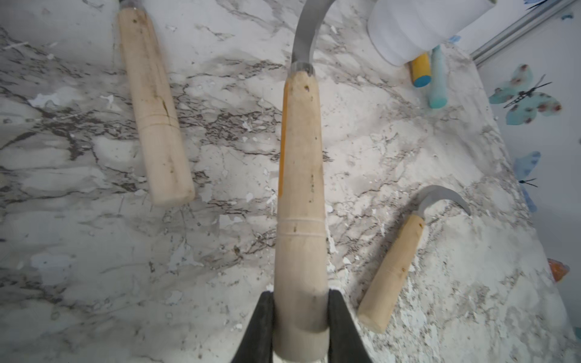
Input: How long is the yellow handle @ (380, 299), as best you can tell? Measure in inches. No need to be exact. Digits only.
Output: 5
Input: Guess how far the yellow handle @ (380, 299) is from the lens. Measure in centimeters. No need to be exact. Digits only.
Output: 17
